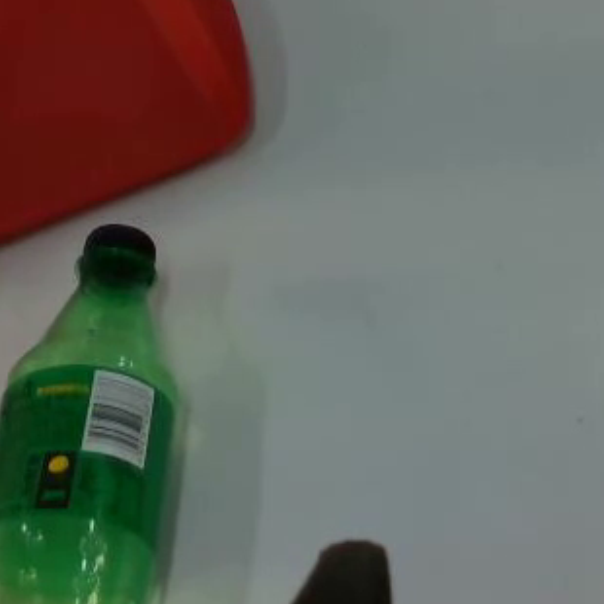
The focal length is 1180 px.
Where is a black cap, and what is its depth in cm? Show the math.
Position in the image: (117, 254)
Opposite edges: (82, 254), (154, 254)
Apparent size = 154 - 82 = 72 px
Actual size ~ 2.8 cm
Depth = focal length * actual size / apparent size = 1180 * 2.8 / 72 = 45.9 cm
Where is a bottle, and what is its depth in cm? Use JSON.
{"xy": [61, 593], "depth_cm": 37.8}
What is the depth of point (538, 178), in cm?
54.9
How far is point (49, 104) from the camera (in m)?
0.60
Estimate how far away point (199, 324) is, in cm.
50.8
